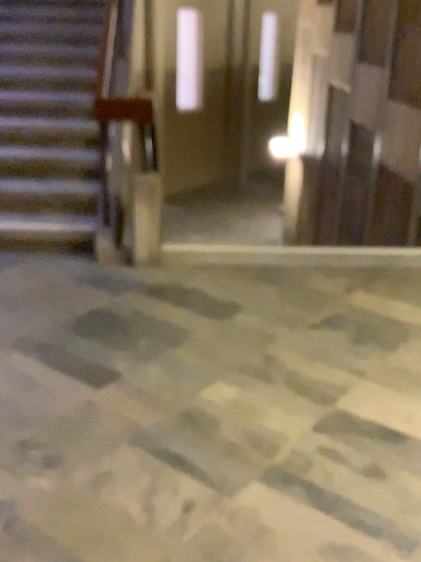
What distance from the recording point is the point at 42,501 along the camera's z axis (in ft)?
6.37

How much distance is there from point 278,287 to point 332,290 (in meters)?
0.30

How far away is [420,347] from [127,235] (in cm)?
174

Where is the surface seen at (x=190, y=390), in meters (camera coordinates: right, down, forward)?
(-0.08, 0.43, 2.57)

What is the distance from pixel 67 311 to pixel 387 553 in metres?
1.96

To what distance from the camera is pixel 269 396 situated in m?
2.54

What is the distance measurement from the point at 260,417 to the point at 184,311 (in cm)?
99

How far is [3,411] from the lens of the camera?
239cm

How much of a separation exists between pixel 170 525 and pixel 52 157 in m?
3.27

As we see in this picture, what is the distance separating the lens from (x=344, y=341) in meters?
2.99

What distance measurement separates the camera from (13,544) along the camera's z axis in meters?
1.78

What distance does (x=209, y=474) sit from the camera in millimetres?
2088

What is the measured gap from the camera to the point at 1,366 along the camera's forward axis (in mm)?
2699

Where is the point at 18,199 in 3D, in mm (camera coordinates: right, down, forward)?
(-1248, -528, 4278)

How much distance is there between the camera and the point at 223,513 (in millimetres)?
1919

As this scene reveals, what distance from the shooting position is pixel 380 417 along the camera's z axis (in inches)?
95.4

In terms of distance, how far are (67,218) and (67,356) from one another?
1.65 metres

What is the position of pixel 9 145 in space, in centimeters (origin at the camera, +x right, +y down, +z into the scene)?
(-142, -96, 464)
